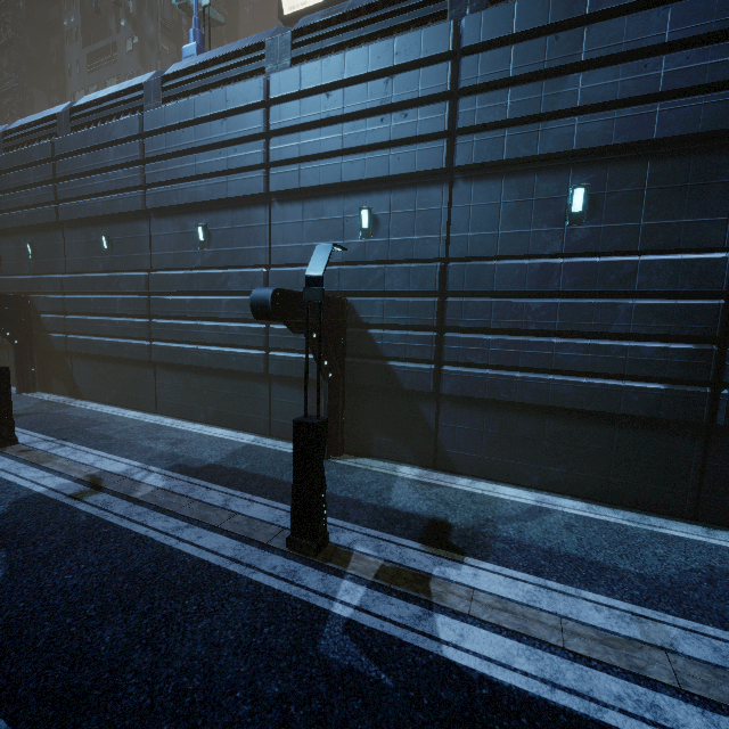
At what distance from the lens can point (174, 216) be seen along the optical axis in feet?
46.1

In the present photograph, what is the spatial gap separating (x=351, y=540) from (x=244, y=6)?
3632 inches

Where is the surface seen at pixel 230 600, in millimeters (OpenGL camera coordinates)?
(-2035, -3594, -5543)

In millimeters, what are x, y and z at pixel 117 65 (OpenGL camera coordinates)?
(-23278, 28224, -34406)

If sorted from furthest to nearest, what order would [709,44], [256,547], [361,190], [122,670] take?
[361,190], [709,44], [256,547], [122,670]

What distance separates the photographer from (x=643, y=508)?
8672mm

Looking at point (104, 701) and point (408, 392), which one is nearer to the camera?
point (104, 701)

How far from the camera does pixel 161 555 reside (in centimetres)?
653

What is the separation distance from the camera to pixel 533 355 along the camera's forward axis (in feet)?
30.0

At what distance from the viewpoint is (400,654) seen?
15.6 ft

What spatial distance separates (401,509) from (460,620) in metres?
3.11

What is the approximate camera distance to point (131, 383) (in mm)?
16078

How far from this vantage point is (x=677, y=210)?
7.89 meters

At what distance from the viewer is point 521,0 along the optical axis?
8.52 m

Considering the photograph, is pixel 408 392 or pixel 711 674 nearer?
pixel 711 674

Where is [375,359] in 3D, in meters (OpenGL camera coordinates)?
(0.33, 0.16, -11.16)

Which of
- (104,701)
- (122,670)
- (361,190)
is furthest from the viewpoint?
(361,190)

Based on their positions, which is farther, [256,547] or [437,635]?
[256,547]

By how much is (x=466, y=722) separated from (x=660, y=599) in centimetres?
412

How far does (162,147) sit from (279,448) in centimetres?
1201

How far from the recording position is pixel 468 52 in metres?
9.21

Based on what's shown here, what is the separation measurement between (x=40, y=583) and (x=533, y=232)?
11968mm

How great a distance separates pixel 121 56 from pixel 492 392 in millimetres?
46468
